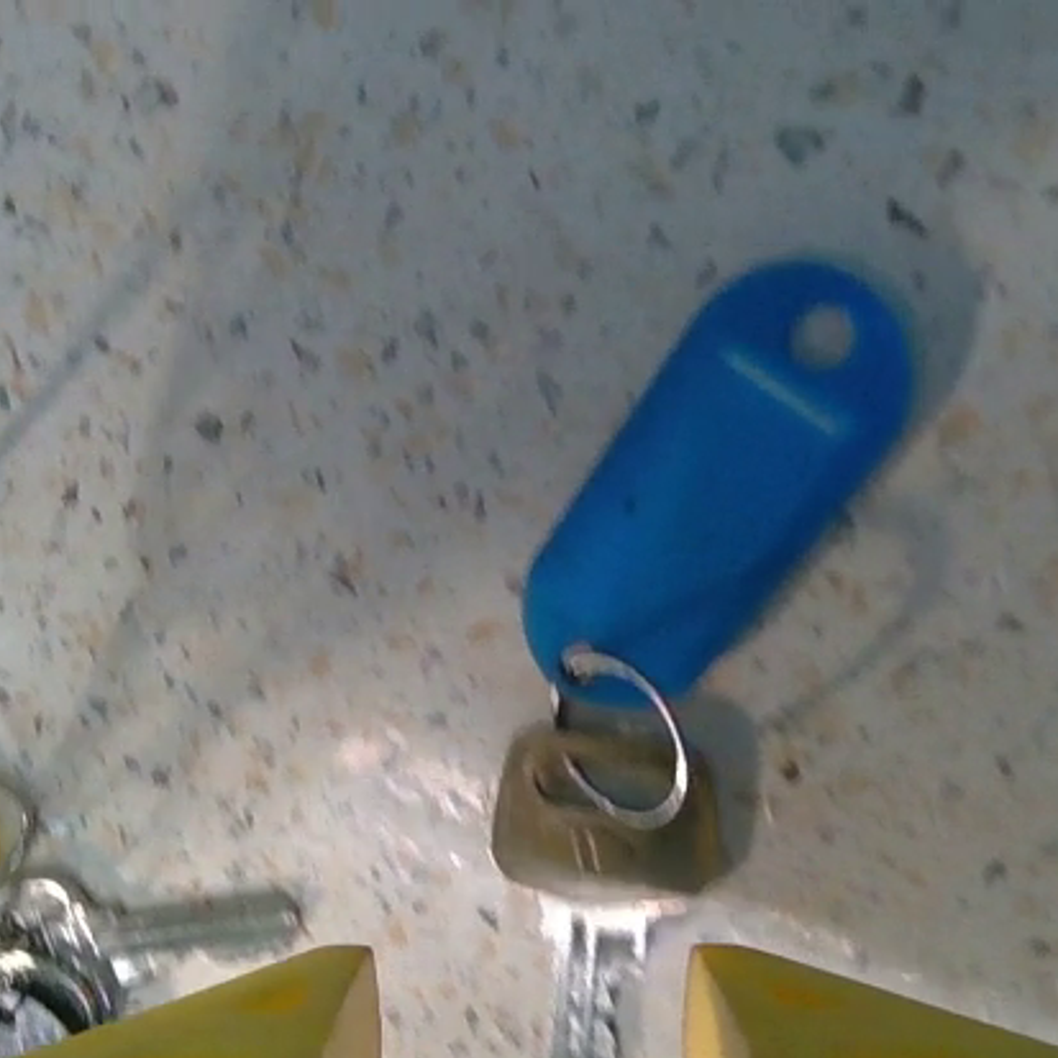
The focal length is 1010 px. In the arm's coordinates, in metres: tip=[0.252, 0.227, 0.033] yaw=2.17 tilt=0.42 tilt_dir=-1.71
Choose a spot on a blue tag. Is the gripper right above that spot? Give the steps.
Blue tag: pixel (718, 472)
Going straight down, the gripper lands at: (588, 901)
Offset right in the picture ≈ 0.014 m
Offset up in the picture ≈ 0.047 m
Picture right, in the arm's axes = (cos(yaw), sin(yaw)) = (cos(2.17), sin(2.17)) = (-0.564, 0.826)
Picture up, in the arm's axes = (-sin(yaw), cos(yaw)) = (-0.826, -0.564)
Move = offset right × picture right + offset up × picture up = 0.014 × (-0.564, 0.826) + 0.047 × (-0.826, -0.564) = (-0.047, -0.015) m
Goal = tip + move = (0.252, 0.227) + (-0.047, -0.015) = (0.205, 0.212) m
Length of the move = √((-0.047)² + (-0.015)²) = 0.049 m
Lined up (within 0.02 m)? 0.049 ≥ 0.02, so no
